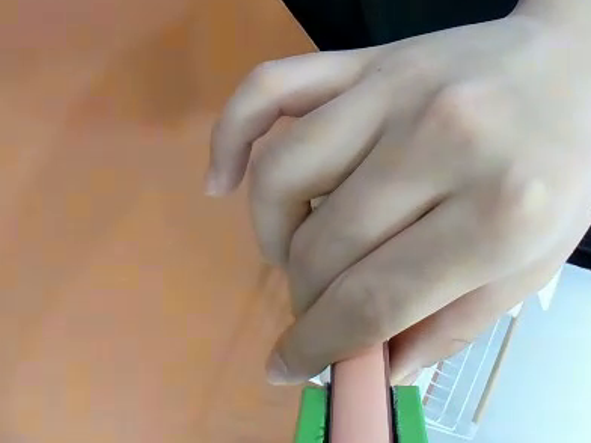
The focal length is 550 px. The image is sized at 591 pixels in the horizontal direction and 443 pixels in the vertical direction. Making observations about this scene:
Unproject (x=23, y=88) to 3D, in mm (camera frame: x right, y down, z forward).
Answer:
(-196, -98, 354)

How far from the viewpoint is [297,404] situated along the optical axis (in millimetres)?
680

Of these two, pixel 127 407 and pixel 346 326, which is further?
pixel 127 407

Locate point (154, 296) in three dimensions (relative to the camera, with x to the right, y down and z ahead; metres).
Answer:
(-0.129, 0.065, 0.483)

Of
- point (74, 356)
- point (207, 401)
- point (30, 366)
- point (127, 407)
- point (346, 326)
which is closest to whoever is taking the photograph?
point (346, 326)

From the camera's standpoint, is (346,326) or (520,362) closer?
(346,326)

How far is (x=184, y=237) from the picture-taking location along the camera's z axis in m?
0.496

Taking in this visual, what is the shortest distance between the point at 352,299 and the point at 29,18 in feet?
1.066

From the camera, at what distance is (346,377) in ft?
0.492

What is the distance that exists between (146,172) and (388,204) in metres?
0.328

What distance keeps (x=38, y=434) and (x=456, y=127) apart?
0.420m

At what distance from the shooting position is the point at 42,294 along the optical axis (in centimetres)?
39.6

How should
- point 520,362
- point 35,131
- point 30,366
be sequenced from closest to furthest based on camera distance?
point 35,131, point 30,366, point 520,362

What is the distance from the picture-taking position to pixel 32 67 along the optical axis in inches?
14.00

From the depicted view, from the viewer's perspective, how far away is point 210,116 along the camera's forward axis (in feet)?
1.607

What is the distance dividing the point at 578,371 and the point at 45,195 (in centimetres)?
161.4

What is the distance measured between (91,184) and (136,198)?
46 millimetres

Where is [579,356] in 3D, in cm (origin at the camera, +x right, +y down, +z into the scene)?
(88.7, 41.3, 151.5)

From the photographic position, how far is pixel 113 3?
1.285 feet

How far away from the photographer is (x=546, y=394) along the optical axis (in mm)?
1513

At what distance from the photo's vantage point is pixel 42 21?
0.352 metres

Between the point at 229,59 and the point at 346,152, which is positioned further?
the point at 229,59

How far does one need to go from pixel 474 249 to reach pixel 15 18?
34.6 cm
